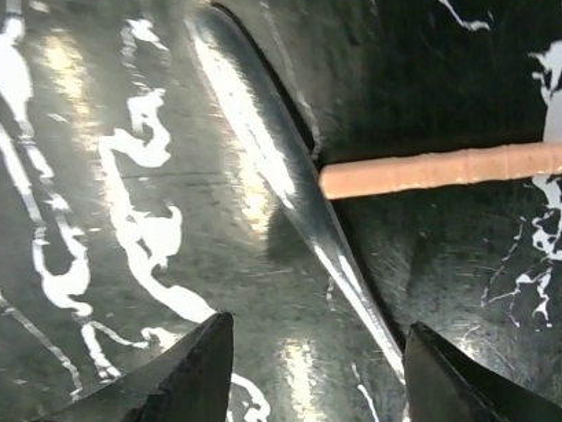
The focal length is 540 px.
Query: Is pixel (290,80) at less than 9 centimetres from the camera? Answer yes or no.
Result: no
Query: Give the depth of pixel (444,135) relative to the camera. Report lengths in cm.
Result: 13.2
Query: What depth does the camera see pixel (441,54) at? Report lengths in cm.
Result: 12.3
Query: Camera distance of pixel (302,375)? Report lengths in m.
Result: 0.183
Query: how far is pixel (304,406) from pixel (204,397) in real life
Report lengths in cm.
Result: 8.6
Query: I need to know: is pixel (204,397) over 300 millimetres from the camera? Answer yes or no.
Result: no
